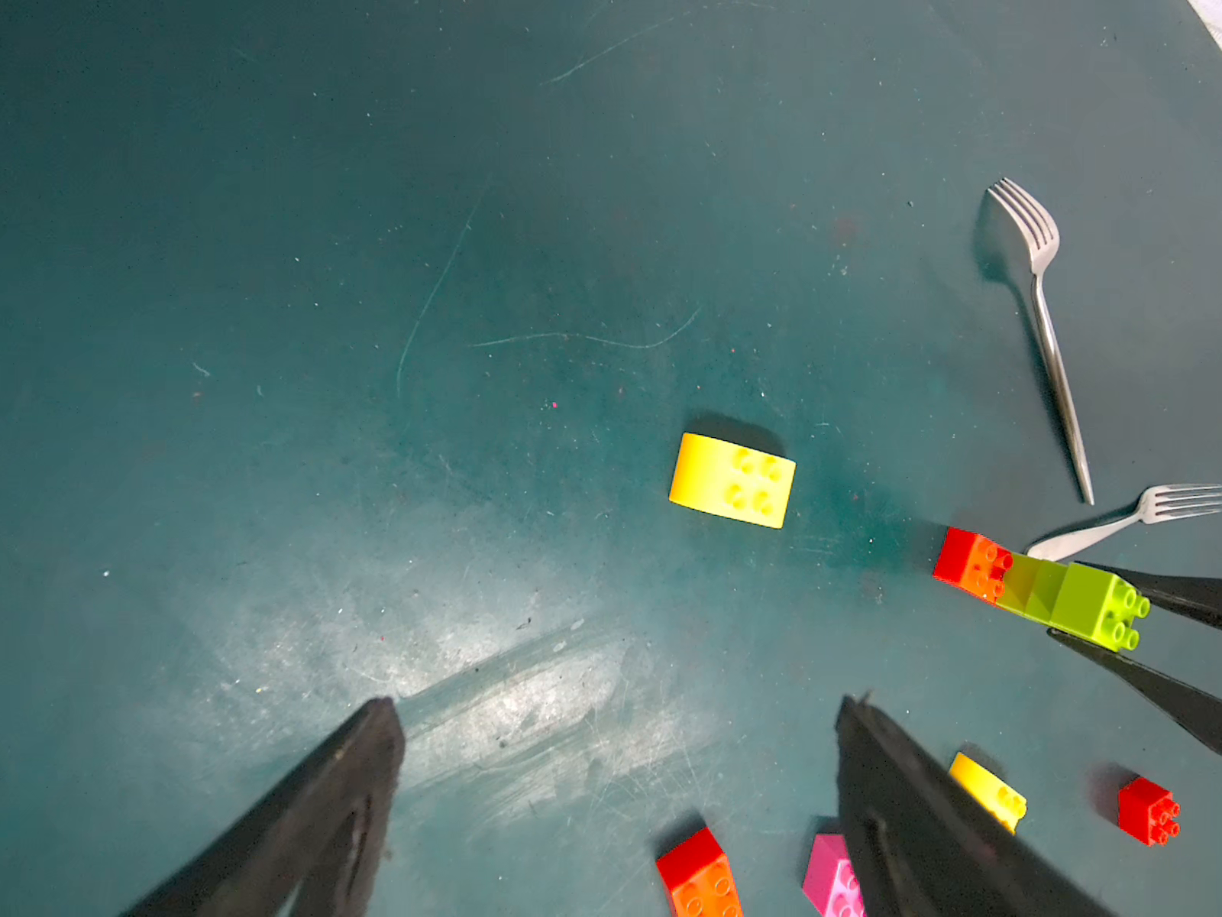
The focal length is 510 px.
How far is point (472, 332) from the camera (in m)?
0.211
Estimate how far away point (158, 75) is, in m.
0.170
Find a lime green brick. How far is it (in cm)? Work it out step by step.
Position in the image: (1097, 606)
Opposite edges: (1088, 640), (1115, 575)
Size in pixels = √((1115 - 1088)² + (640 - 575)²) = 70 px
Actual size ≈ 3.2 cm
Distance from the camera = focal length · actual size / size in pixels = 510 · 3.2 / 70 = 23.3 cm
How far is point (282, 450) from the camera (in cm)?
19.0
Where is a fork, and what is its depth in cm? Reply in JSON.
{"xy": [1173, 501], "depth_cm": 40.7}
